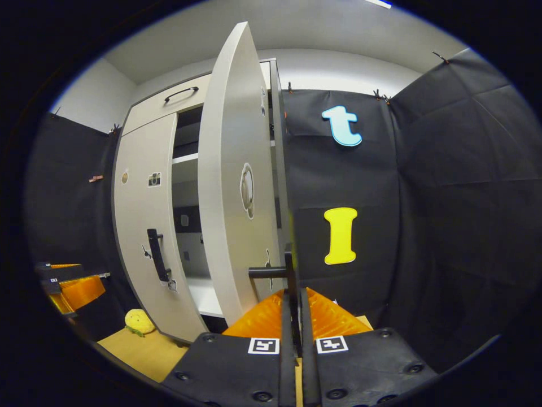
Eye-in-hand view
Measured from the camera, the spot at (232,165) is 13 cm away.
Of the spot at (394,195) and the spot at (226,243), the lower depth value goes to the spot at (226,243).
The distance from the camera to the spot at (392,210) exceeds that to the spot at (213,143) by 70 cm.
